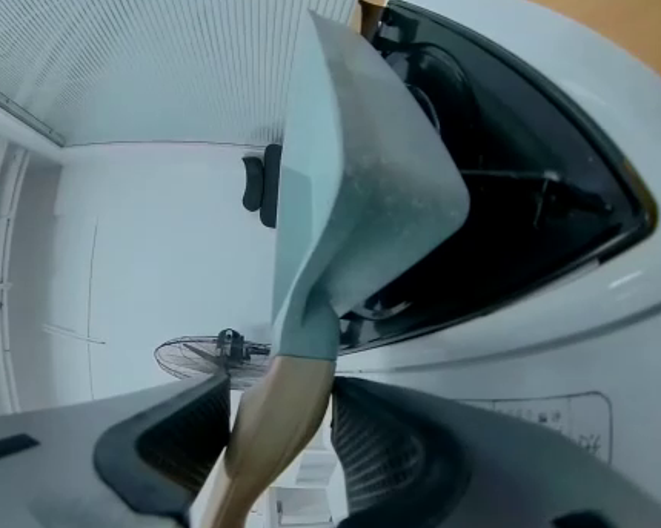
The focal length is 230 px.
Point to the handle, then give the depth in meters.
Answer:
(274, 429), 0.071 meters

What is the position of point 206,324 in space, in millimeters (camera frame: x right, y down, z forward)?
(-746, 385, 1273)

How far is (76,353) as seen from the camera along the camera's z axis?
38.17 inches

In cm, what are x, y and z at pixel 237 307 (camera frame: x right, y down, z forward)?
(-56.0, 27.5, 133.0)

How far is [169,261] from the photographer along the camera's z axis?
1191 millimetres

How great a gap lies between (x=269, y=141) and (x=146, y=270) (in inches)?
42.22

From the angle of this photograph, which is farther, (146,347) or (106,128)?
(146,347)

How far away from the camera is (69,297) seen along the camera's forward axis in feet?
3.178

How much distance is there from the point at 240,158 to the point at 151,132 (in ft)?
1.731

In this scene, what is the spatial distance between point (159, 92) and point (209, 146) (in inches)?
19.66

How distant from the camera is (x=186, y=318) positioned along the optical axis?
123.4 centimetres

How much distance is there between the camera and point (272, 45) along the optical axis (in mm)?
520

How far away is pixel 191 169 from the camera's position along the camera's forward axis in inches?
46.19

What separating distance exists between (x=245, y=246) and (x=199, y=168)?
1.864 feet

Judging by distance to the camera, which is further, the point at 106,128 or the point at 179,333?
the point at 179,333

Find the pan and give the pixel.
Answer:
(366, 168)

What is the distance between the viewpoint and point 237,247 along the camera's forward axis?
1.311 meters

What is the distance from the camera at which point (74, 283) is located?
0.983 m

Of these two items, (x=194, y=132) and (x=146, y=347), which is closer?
(x=194, y=132)
